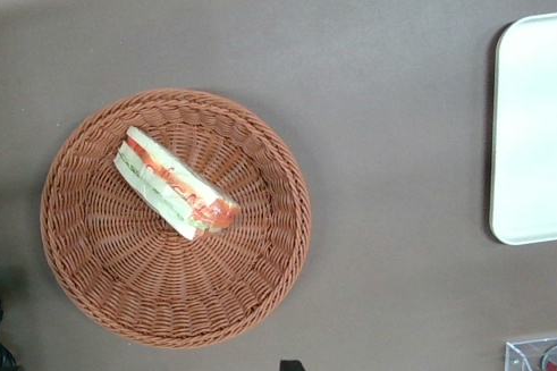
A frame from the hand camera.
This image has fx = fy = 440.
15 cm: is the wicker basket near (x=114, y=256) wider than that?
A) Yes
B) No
A)

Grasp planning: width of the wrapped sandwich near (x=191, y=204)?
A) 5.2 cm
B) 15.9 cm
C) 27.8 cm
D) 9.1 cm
A)

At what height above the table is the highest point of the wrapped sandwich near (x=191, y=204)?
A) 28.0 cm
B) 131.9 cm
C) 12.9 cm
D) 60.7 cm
C)

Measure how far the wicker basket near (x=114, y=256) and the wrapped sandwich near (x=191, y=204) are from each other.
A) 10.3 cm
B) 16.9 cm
B)

